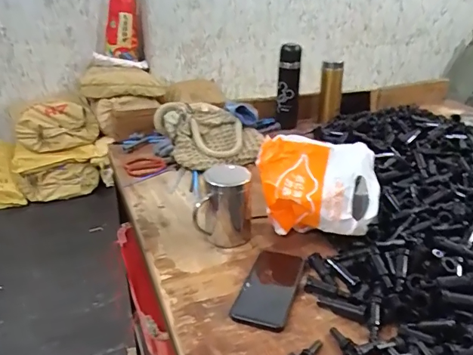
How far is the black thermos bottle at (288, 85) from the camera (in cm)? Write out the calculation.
Endpoints: (290, 42), (285, 129)
Real span ≈ 24.4 cm
Span in the image = sqrt((290 - 285)^2 + (129 - 42)^2) = 87 px
Focal length ≈ 430 px
Distance = focal length * real span / span in the image = 430 * 24.4 / 87 = 120.6 cm
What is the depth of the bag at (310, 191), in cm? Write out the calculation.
Endpoints: (261, 185), (379, 185)
Real span ≈ 20.0 cm
Span in the image = 379 - 261 = 118 px
Distance = focal length * real span / span in the image = 430 * 20.0 / 118 = 72.9 cm
